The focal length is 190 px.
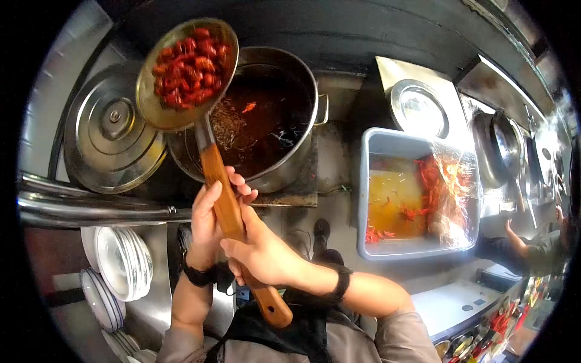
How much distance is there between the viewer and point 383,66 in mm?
692

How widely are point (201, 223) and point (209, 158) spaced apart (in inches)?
4.11

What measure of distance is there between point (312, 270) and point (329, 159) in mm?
1226

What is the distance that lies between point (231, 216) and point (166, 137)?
19.69 inches

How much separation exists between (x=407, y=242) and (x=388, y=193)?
0.192m

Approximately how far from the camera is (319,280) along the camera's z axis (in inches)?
8.13

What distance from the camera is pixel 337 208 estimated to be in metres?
1.441

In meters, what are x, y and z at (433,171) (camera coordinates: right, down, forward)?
(0.498, -0.039, 0.573)

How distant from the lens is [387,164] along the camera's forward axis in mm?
650

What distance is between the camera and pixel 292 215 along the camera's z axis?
1375 mm

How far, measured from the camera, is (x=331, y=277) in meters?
0.216

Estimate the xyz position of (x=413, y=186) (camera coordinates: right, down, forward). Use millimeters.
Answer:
(444, 20, 643)

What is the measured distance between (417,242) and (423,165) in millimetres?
291

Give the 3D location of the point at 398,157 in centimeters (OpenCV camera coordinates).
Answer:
(38.8, -9.4, 66.8)

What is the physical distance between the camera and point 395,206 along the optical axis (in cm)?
60.3

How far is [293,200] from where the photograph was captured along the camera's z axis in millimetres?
957

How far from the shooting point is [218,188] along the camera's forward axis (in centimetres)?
24.4
